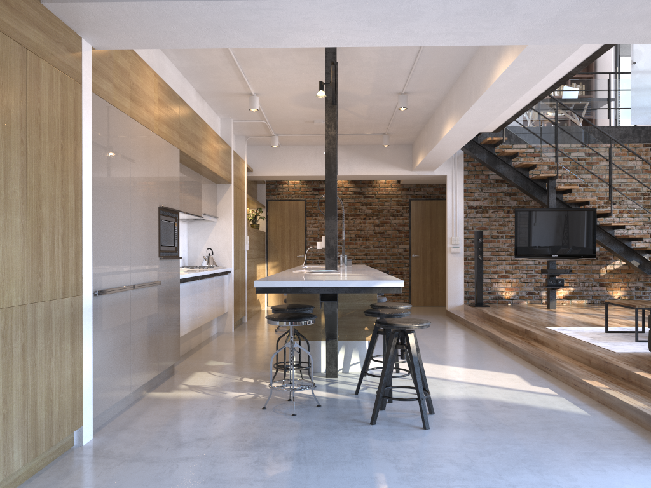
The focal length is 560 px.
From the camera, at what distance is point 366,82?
5.96 metres

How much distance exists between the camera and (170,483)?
2597mm

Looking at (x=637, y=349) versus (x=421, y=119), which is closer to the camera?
(x=637, y=349)

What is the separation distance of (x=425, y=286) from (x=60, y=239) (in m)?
8.96

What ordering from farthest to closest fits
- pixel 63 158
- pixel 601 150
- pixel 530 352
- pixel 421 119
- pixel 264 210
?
pixel 264 210
pixel 601 150
pixel 421 119
pixel 530 352
pixel 63 158

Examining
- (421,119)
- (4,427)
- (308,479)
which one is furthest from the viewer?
(421,119)

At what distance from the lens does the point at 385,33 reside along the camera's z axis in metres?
3.07

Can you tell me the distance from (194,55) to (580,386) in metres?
4.29

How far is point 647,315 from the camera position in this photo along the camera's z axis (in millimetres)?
7630

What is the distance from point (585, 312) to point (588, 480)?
599 centimetres

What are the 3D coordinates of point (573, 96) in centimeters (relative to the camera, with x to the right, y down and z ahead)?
(416, -262, 945)

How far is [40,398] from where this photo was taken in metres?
2.66

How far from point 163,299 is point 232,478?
7.24ft

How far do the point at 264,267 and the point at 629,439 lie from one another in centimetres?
833

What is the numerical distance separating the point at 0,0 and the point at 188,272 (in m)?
3.63

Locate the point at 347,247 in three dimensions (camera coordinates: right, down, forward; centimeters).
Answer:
(44, -10, 1119)

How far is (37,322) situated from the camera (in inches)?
104

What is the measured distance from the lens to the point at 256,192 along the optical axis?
1096 cm

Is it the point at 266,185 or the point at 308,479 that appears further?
the point at 266,185

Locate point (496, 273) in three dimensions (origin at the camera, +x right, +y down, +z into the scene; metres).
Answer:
(2.84, 0.35, 9.37)

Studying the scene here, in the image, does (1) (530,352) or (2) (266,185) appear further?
(2) (266,185)

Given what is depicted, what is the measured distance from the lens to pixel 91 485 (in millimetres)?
2578

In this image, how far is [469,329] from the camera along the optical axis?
7.77 m
